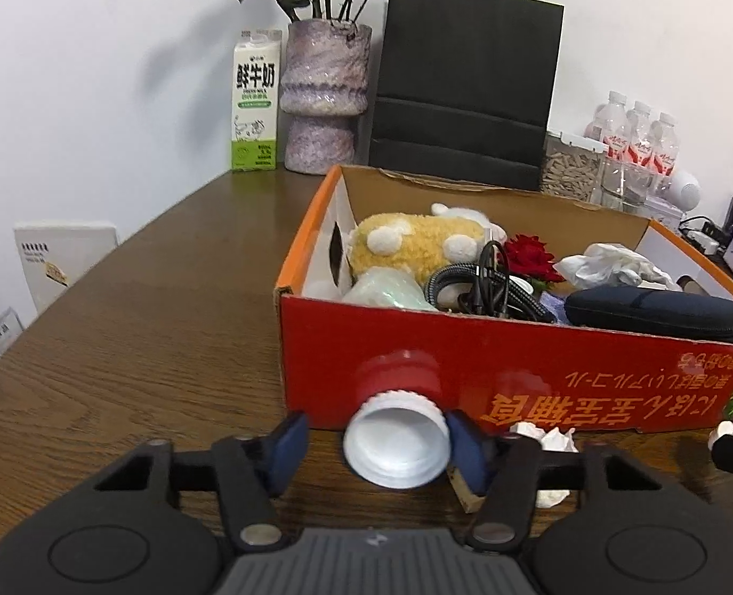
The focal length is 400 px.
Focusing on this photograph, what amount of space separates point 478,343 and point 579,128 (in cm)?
65.9

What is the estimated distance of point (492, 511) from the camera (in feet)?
0.210

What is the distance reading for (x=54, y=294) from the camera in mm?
878

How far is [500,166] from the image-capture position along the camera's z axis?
0.547m

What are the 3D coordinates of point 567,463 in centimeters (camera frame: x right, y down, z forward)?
(5.1, 4.2, 8.5)

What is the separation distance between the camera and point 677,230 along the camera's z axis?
0.533 meters

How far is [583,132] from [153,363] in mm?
735

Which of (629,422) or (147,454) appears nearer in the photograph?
(147,454)

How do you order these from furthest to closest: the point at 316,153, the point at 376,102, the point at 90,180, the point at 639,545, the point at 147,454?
the point at 90,180, the point at 316,153, the point at 376,102, the point at 147,454, the point at 639,545

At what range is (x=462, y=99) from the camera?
51.3 centimetres

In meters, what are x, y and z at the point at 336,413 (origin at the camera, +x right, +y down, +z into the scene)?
(-0.013, 0.050, 0.166)

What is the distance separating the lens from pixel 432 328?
0.454 feet

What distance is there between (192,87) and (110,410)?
26.37 inches

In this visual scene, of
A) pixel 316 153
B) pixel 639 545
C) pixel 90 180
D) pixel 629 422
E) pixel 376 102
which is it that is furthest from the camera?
pixel 90 180

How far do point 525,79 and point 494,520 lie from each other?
588 mm

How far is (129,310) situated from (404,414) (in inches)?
8.32

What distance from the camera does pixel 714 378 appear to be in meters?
0.152

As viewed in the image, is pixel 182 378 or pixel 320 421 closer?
pixel 320 421

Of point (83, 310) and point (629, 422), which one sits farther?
point (83, 310)

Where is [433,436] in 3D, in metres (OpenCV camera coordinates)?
(0.026, 0.053, 0.144)

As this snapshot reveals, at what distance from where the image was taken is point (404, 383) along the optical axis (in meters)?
0.154

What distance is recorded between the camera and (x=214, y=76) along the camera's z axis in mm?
613

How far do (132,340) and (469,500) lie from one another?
21.4 centimetres
